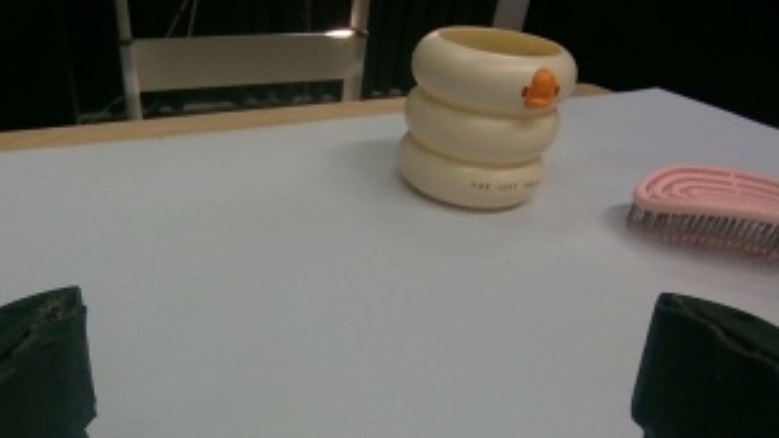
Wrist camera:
Approaching the cup near x=484, y=118 to sweep it over to the brush near x=739, y=215: come at it from the right or left, in camera terms?

left

Which word wrongly describes where the brush near x=739, y=215 is relative to the cup near x=484, y=118, right or left?

left

